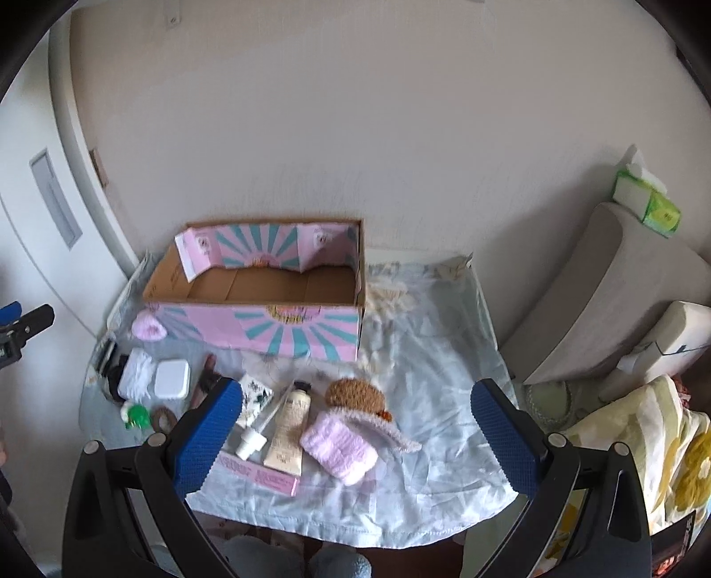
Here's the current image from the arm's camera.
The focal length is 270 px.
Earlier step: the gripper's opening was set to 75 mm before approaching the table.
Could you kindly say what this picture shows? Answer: The picture shows a gripper's view of a covered table holding an open patterned box and a collection of small household items.
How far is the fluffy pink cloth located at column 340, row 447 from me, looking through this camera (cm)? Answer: 24.5 centimetres
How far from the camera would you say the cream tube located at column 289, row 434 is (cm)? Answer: 26.4 centimetres
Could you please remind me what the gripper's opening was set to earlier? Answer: The gripper's opening was set to 75 mm.
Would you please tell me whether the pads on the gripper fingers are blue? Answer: Yes, they are blue.
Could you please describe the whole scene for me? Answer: An open cardboard box with a pink and teal striped pattern stands on a cloth-covered table against a plain wall, with assorted small items such as a tube, a white case and soft fabric pieces in front of it. Two gripper fingers with blue pads reach in from the bottom of the view. To the right are a grey padded piece with a green tissue pack on top and some yellow-patterned fabric.
